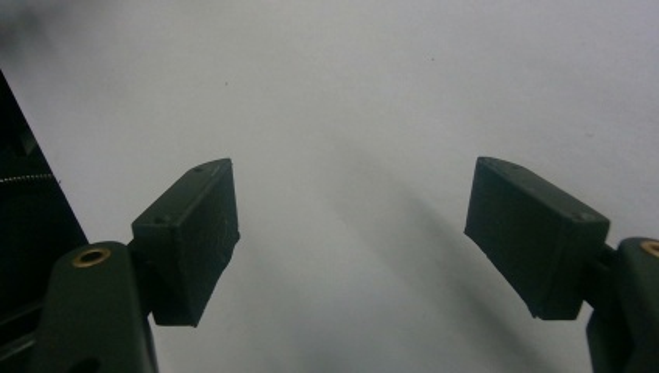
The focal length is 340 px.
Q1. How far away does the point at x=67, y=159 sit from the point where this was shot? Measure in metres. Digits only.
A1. 0.209

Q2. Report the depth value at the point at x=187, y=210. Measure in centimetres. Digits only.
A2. 7.3

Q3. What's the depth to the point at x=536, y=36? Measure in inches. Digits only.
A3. 5.9

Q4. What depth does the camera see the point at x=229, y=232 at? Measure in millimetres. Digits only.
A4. 96

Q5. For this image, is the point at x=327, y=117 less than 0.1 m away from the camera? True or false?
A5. False.

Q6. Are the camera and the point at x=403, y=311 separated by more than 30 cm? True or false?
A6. False.

